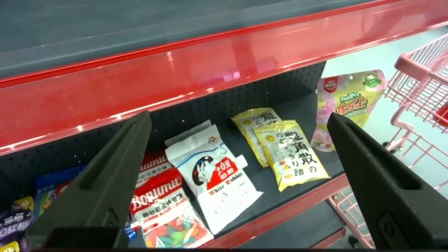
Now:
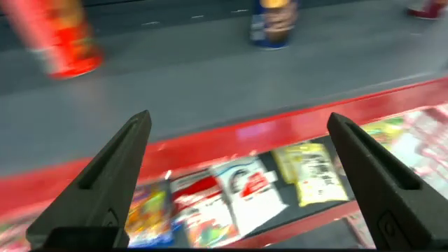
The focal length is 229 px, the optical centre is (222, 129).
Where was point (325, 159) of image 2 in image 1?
[301, 135]
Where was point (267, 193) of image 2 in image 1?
[238, 181]
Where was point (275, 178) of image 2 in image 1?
[247, 163]
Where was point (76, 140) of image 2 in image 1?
out of view
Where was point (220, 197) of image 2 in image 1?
[180, 192]
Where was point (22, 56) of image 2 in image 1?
out of view
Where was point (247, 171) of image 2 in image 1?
[213, 158]
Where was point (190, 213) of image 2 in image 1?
[145, 215]
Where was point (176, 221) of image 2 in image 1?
[131, 226]
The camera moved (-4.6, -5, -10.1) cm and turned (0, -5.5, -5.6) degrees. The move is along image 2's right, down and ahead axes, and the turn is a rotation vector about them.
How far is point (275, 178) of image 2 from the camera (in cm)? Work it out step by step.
Match in image 1: (247, 163)
Lens distortion: small
Without the rotation = (247, 163) rotated by (0, 5.5, 5.6) degrees = (266, 167)
Shift in y = 167 - 178 = -11 px
Pixels from centre = 167 - 129 = 38 px
Depth = (focal length · move down - pixels from centre · move ahead) / shift = (229 · (-5) - 38 · (-10.1)) / (-11) = (-1145 - (-383.8)) / (-11) = -761.2 / (-11) = 69.2 cm
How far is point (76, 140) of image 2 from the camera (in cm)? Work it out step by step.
Match in image 1: out of view, so can't triangulate
Depth by eye ≈ 24.0 cm
